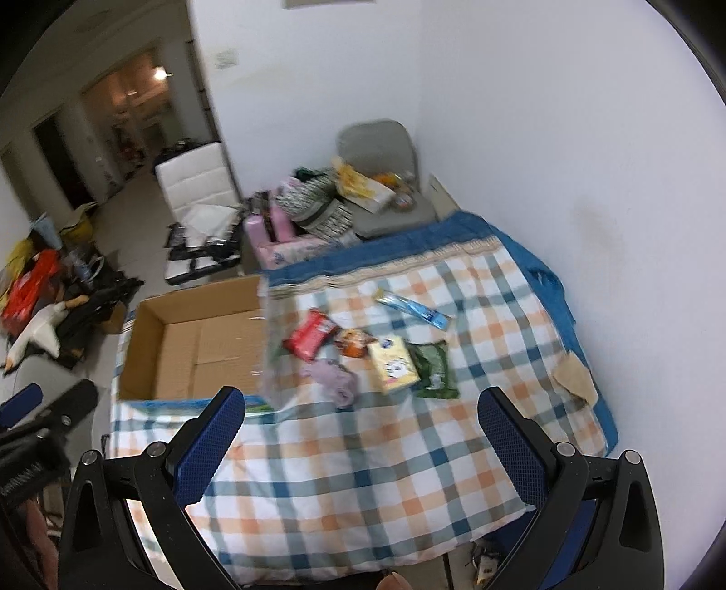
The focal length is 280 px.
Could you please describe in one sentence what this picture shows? An open black gripper with blue pads faces a table covered with a checked cloth, which holds an open cardboard box and several small colourful items, with cluttered chairs and a room behind it.
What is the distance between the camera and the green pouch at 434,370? 47.5 cm.
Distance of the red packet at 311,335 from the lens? 53.8 cm.
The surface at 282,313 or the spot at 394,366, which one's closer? The spot at 394,366.
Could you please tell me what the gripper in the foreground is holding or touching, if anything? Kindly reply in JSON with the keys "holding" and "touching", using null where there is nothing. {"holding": null, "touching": null}
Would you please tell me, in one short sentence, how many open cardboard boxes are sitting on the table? There is one open cardboard box on the table.
